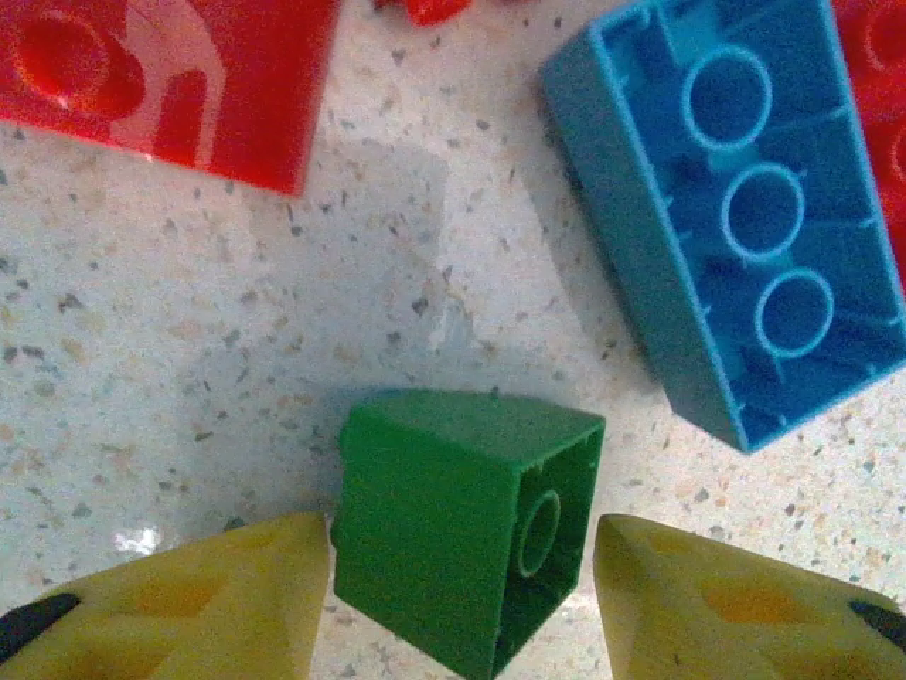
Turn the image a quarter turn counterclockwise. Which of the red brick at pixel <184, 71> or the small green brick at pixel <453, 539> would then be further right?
the small green brick
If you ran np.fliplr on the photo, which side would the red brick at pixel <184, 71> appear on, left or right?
right
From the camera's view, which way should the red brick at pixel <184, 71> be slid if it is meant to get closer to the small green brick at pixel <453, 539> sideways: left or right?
right
